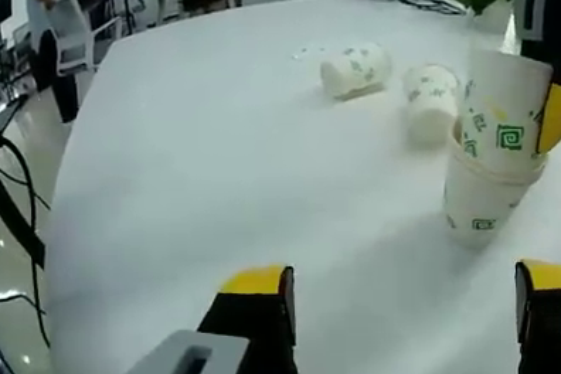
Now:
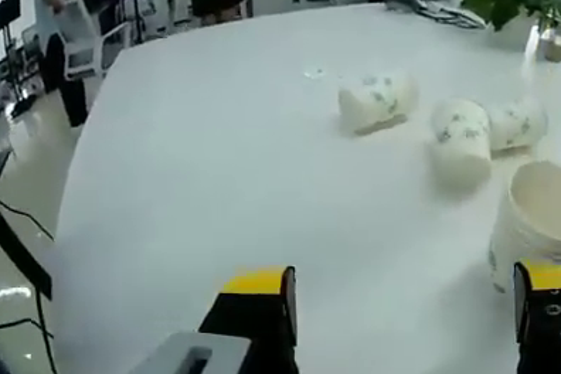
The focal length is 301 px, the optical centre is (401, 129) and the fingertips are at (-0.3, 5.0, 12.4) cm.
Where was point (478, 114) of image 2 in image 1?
[446, 77]
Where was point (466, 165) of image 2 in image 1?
[434, 119]
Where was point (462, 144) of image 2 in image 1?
[429, 101]
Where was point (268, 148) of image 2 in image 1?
[255, 115]
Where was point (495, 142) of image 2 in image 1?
[466, 106]
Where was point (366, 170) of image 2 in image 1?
[344, 131]
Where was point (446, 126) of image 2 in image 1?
[416, 88]
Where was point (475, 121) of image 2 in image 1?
[442, 82]
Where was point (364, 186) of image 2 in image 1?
[342, 144]
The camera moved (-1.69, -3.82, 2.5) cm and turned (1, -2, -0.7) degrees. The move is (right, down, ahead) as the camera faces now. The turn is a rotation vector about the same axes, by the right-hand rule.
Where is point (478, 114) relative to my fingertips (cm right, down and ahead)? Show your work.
Match in image 1: (446, 77)
Lens distortion: small
Corrected for the turn = (446, 77) rotated by (-1, 2, 0.7) degrees = (457, 83)
Shift in y = 83 - 114 = -31 px
Pixels from centre = 83 - 129 = -46 px
Depth = (focal length * move down - pixels from centre * move ahead) / shift = (301 * (-3.82) - (-46) * 2.5) / (-31) = (-1149.82 - (-115)) / (-31) = -1034.82 / (-31) = 33.4 cm
Right of the camera ≈ 8.7 cm
Down from the camera ≈ -1.8 cm
From the fingertips = (right, down, depth) - fingertips = (8.7, -1.8, 33.4) - (-0.3, 5.0, 12.4) = (9.0, -6.8, 21.0) cm
Between the fingers? no
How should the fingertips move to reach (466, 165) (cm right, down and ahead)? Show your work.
Match in image 1: (434, 119)
Lens distortion: small
Corrected for the turn = (434, 119) rotated by (-1, 2, 0.7) degrees = (445, 125)
Shift in y = 125 - 165 = -40 px
Pixels from centre = 125 - 129 = -4 px
Depth = (focal length * move down - pixels from centre * move ahead) / shift = (301 * (-3.82) - (-4) * 2.5) / (-40) = (-1149.82 - (-10)) / (-40) = -1139.82 / (-40) = 28.5 cm
Right of the camera = (x - centre x) * depth / focal length = (466 - 401) * 28.5 / 301 = 6.2 cm
Down from the camera = (y - centre y) * depth / focal length = (165 - 129) * 28.5 / 301 = 3.4 cm
From the fingertips = (right, down, depth) - fingertips = (6.2, 3.4, 28.5) - (-0.3, 5.0, 12.4) = (6.5, -1.6, 16.1) cm
Between the fingers? no
